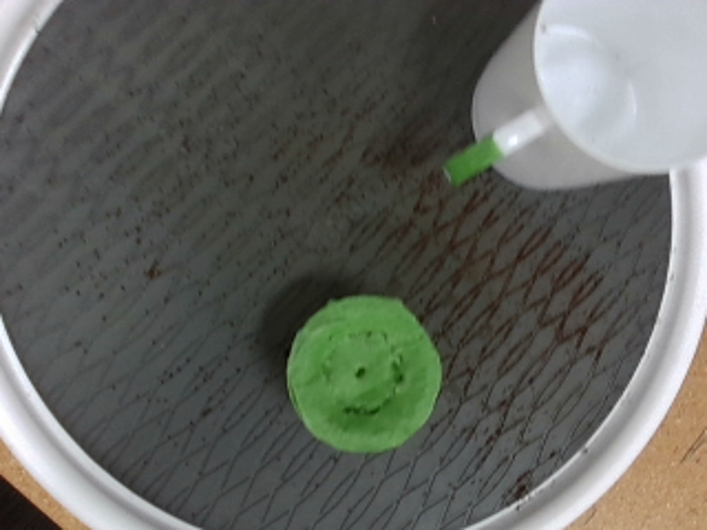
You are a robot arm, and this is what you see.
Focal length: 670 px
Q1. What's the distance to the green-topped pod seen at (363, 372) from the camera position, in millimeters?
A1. 236

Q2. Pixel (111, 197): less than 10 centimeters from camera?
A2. No

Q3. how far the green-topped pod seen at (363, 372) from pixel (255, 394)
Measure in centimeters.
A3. 5.0

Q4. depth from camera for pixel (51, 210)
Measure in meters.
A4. 0.251

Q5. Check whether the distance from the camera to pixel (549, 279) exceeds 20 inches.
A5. No

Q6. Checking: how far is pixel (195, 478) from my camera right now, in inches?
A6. 10.0

